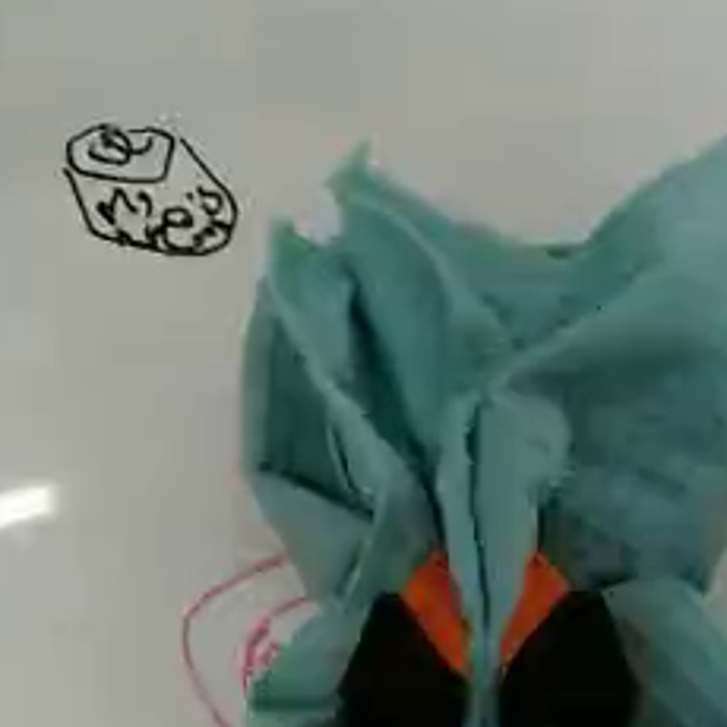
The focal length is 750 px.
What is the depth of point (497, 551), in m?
0.14
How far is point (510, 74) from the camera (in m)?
0.27
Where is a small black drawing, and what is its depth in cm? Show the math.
Position in the image: (143, 184)
Edges: (69, 185), (233, 196)
Apparent span = √((233 - 69)² + (196 - 185)²) = 164 px
Actual span ≈ 6.1 cm
Depth = focal length × actual span / apparent span = 750 × 6.1 / 164 = 27.9 cm
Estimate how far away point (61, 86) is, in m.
0.28
